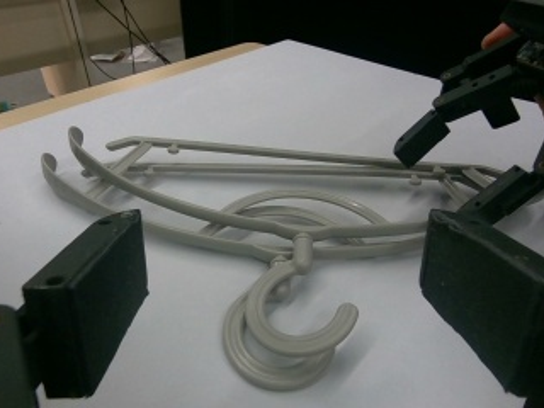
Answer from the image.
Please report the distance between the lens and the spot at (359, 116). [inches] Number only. 17.9
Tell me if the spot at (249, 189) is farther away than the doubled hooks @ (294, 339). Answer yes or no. Yes.
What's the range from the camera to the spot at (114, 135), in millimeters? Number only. 391
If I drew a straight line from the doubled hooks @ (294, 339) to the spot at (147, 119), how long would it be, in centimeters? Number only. 31.8
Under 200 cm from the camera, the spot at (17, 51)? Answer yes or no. Yes.
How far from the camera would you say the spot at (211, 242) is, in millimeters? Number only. 264
